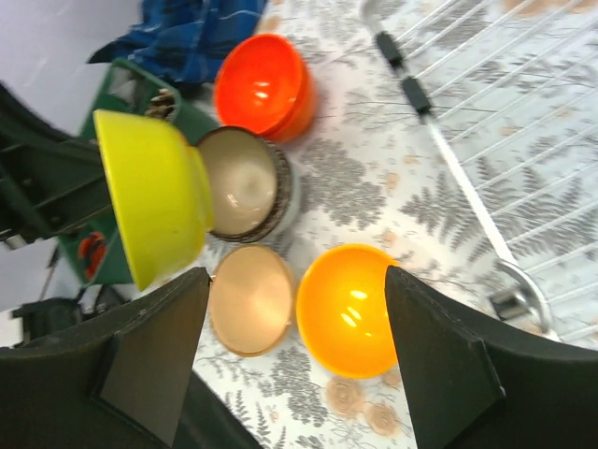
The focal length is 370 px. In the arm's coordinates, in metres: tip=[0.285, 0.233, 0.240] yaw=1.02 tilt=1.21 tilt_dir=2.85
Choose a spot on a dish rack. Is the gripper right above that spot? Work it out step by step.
Dish rack: pixel (519, 69)
Spot straight below the gripper: (438, 302)
Offset right in the image ≈ 0.091 m
Offset up in the image ≈ 0.199 m
Image right, in the arm's axes = (cos(yaw), sin(yaw)) = (cos(1.02), sin(1.02)) = (0.523, 0.852)
Image up, in the arm's axes = (-sin(yaw), cos(yaw)) = (-0.852, 0.523)
Move = offset right * image right + offset up * image up = 0.091 * (0.523, 0.852) + 0.199 * (-0.852, 0.523) = (-0.122, 0.182) m
Target = tip + move = (0.285, 0.233) + (-0.122, 0.182) = (0.163, 0.415) m
Length of the move = sqrt((-0.122)^2 + 0.182^2) = 0.219 m
Lined up (within 0.02 m)? 0.219 >= 0.02, so no
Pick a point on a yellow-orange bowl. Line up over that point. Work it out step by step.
Yellow-orange bowl: pixel (343, 325)
Spot straight below the gripper: (438, 302)
Offset right in the image ≈ -0.082 m
Offset up in the image ≈ -0.020 m
Image right, in the arm's axes = (cos(yaw), sin(yaw)) = (cos(1.02), sin(1.02)) = (0.523, 0.852)
Image up, in the arm's axes = (-sin(yaw), cos(yaw)) = (-0.852, 0.523)
Move = offset right * image right + offset up * image up = -0.082 * (0.523, 0.852) + (-0.020) * (-0.852, 0.523) = (-0.026, -0.080) m
Target = tip + move = (0.285, 0.233) + (-0.026, -0.080) = (0.259, 0.153) m
Length of the move = sqrt((-0.026)^2 + (-0.080)^2) = 0.084 m
Lined up already (within 0.02 m)? 0.084 >= 0.02, so no
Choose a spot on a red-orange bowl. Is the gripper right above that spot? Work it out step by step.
Red-orange bowl: pixel (260, 79)
Spot straight below the gripper: (438, 302)
Offset right in the image ≈ -0.158 m
Offset up in the image ≈ 0.254 m
Image right, in the arm's axes = (cos(yaw), sin(yaw)) = (cos(1.02), sin(1.02)) = (0.523, 0.852)
Image up, in the arm's axes = (-sin(yaw), cos(yaw)) = (-0.852, 0.523)
Move = offset right * image right + offset up * image up = -0.158 * (0.523, 0.852) + 0.254 * (-0.852, 0.523) = (-0.299, -0.002) m
Target = tip + move = (0.285, 0.233) + (-0.299, -0.002) = (-0.014, 0.231) m
Length of the move = sqrt((-0.299)^2 + (-0.002)^2) = 0.299 m
Lined up (within 0.02 m)? 0.299 >= 0.02, so no
